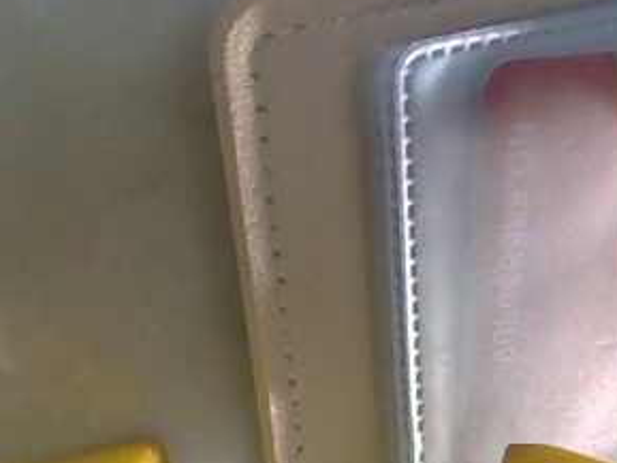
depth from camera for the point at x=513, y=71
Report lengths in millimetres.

approximately 85mm

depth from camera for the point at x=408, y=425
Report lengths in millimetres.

approximately 99mm

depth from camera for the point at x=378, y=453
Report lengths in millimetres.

approximately 103mm

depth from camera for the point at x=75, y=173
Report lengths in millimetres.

approximately 79mm

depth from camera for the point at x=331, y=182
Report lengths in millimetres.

approximately 87mm

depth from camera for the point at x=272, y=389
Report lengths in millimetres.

approximately 95mm

